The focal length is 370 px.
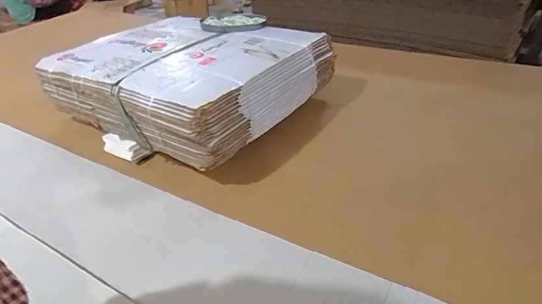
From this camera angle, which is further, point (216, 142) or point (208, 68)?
point (208, 68)

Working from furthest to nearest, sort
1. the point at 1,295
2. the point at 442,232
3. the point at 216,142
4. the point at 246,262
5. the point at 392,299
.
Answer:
the point at 442,232 > the point at 216,142 > the point at 246,262 > the point at 392,299 > the point at 1,295

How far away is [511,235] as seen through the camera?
850mm

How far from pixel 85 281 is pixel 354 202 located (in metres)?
0.67

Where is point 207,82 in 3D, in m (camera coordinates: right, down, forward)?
(-0.111, -0.122, 0.652)

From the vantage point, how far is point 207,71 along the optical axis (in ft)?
2.28

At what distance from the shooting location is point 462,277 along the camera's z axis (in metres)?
0.92

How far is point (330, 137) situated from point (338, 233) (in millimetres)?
282

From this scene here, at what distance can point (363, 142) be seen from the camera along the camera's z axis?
90.4cm

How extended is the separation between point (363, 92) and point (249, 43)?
1.026 feet

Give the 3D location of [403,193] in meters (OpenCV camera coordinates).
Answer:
(0.335, 0.104, 0.930)

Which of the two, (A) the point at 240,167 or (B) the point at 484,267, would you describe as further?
(B) the point at 484,267

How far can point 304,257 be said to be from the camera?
0.51m

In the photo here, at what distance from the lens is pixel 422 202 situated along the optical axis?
0.92 m

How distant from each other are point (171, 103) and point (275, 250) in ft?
0.95

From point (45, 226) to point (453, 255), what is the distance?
34.84 inches

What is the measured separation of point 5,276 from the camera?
298 mm

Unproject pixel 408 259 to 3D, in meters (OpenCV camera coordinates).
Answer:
(0.358, 0.279, 0.960)

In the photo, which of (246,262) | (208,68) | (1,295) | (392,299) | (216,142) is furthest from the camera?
(208,68)

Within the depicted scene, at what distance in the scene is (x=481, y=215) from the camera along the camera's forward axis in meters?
0.88

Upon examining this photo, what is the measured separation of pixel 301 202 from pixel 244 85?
0.49m

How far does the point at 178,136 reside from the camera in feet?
2.02

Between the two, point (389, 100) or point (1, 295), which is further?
point (389, 100)
